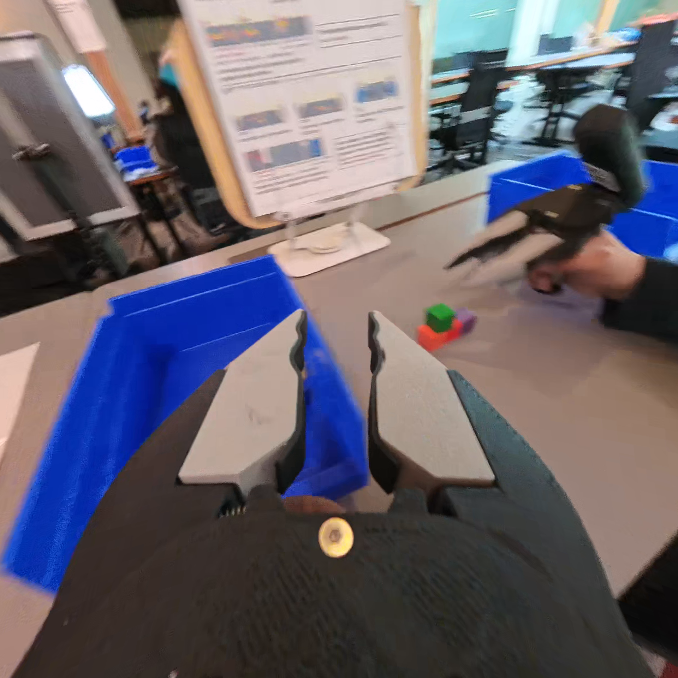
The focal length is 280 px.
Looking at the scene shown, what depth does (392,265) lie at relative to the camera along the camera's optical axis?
53.2cm

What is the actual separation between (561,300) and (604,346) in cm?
9.3

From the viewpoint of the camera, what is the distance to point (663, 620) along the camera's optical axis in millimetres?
245

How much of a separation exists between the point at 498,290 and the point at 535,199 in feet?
0.472

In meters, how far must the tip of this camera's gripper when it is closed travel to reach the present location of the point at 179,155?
1.902

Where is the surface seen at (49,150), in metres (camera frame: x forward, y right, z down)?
(0.579, -0.588, -0.383)

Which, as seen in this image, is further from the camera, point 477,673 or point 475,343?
point 475,343

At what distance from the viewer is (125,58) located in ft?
13.247

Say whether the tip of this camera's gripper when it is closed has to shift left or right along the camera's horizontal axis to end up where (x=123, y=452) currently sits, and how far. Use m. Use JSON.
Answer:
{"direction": "left", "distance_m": 0.198}

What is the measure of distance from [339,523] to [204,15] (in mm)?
495

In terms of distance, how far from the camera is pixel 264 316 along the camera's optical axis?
0.431 metres

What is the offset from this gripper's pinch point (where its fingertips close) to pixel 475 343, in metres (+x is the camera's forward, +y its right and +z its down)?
(0.215, 0.176, 0.020)

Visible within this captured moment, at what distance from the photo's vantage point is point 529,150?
359.9cm

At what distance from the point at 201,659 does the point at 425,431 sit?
0.057 metres

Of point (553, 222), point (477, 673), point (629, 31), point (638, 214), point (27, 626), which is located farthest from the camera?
point (629, 31)

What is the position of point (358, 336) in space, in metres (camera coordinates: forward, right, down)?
(0.400, 0.027, -0.003)

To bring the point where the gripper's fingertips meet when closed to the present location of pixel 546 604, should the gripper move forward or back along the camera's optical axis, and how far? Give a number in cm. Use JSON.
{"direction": "back", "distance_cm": 11.0}

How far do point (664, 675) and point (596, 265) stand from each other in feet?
1.218

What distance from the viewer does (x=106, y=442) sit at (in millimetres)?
248

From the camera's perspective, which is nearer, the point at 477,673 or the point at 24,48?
the point at 477,673

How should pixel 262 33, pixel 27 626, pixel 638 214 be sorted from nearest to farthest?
pixel 27 626 → pixel 262 33 → pixel 638 214

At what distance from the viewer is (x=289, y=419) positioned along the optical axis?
0.250ft

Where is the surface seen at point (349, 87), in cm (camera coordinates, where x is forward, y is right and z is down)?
(39.9, 1.5, -35.3)

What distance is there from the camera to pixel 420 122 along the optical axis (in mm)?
455

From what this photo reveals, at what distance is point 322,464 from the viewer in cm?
27.4

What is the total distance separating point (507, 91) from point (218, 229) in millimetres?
5744
